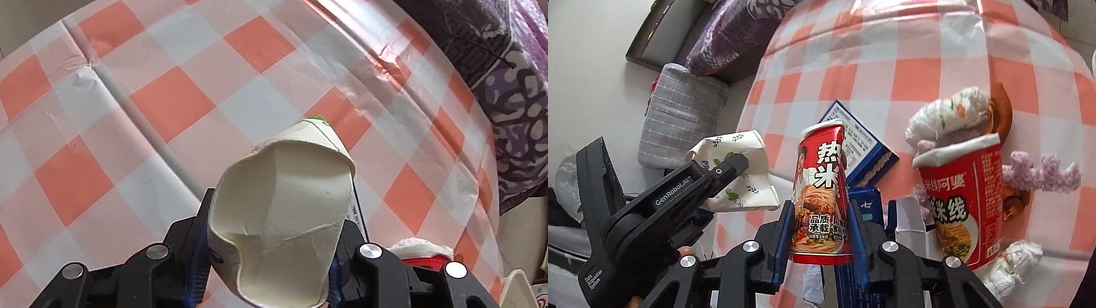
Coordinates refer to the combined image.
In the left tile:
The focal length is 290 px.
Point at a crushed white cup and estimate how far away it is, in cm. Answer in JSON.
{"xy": [286, 229], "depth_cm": 7.7}
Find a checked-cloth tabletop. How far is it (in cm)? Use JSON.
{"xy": [176, 78], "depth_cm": 25.3}
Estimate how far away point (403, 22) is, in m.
0.388
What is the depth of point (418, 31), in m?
0.394
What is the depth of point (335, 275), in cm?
7.6
